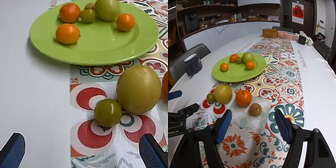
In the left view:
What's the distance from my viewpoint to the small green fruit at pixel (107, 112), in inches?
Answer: 6.2 inches
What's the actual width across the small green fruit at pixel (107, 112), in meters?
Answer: 0.028 meters
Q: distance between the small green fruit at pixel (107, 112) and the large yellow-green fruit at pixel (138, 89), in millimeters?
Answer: 37 millimeters
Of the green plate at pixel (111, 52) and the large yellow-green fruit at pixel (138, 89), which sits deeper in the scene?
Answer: The green plate
